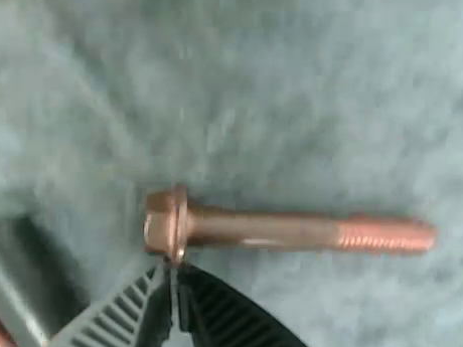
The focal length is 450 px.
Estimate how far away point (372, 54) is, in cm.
9.8
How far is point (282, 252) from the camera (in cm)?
11.7
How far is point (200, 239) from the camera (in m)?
0.111
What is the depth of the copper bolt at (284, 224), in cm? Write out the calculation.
Physical span ≈ 7.0 cm
Edges: (144, 224), (430, 224)
Span in pixels = 430 − 144 = 286 px
Distance from the camera = focal length × physical span / span in pixels = 450 × 7.0 / 286 = 11.0 cm
